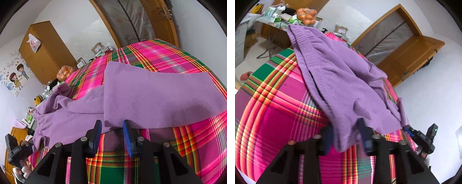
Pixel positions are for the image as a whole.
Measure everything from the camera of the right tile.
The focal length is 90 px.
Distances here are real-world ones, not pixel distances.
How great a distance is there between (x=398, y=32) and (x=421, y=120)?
1.89 meters

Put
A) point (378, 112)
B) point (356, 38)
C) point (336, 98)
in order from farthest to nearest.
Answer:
point (356, 38)
point (378, 112)
point (336, 98)

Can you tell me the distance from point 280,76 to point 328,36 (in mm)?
422

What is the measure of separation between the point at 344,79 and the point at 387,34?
6.771 ft

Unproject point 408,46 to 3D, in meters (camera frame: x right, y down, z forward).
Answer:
(1.266, -1.056, 1.264)

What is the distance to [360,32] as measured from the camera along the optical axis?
1281 millimetres

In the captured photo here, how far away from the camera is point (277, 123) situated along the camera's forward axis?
2.91 inches

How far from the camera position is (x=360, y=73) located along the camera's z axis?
0.22m

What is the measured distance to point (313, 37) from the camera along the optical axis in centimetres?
14.7

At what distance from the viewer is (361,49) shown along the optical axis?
5.806 ft

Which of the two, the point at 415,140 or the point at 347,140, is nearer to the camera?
the point at 347,140

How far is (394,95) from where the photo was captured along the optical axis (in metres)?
0.61

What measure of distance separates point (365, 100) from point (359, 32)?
1638 mm

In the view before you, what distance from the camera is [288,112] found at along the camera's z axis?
9.2 centimetres

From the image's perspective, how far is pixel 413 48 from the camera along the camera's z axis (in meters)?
1.12

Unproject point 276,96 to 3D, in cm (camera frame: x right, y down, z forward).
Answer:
(-9.5, -0.2, 8.8)

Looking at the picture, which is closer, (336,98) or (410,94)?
(336,98)
